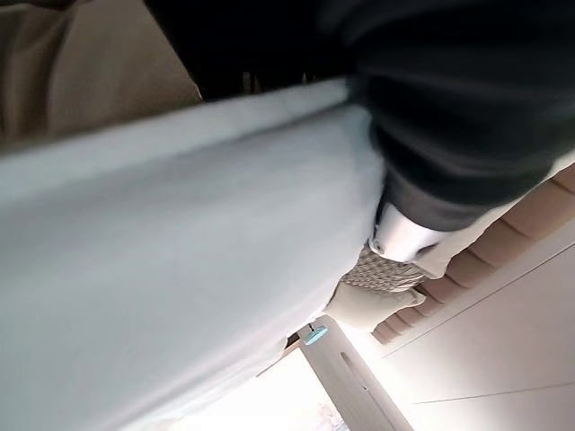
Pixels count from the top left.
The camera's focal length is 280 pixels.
Seen from the camera, pixel 63,140 lies at a depth of 7.5 centimeters.
Pixel 140,224 has a depth from the camera of 10.2 centimeters.
Comparing pixel 471,45 with pixel 252,144, the nearer to the camera is pixel 471,45.
Pixel 474,185 is at a depth of 9.5 centimeters.
Pixel 490,86 appears at a camera distance of 6.5 centimeters.
The distance from the camera to pixel 78,134 is 7.7 centimeters.
